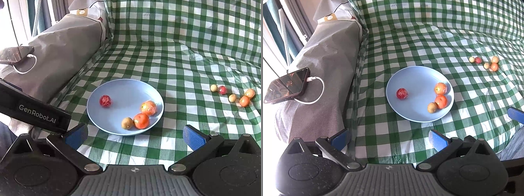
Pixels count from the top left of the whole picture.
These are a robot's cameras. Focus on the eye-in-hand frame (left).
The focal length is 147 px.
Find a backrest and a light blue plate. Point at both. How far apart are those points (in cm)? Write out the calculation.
Backrest: at (196, 8), depth ≈ 55.6 cm
Light blue plate: at (125, 88), depth ≈ 43.6 cm
Offset in the image plane ≈ 48.3 cm
Depth offset = 55.6 - 43.6 = 12.0 cm
Total distance = √(offset in the image plane² + depth offset²) = √(48.3² + 12.0²) = 49.8 cm
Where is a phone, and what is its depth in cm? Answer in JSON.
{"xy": [13, 53], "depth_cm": 29.4}
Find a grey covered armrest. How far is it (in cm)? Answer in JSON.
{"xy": [59, 57], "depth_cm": 39.5}
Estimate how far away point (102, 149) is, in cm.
29.6
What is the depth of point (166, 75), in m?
0.506
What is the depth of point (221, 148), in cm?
7.6
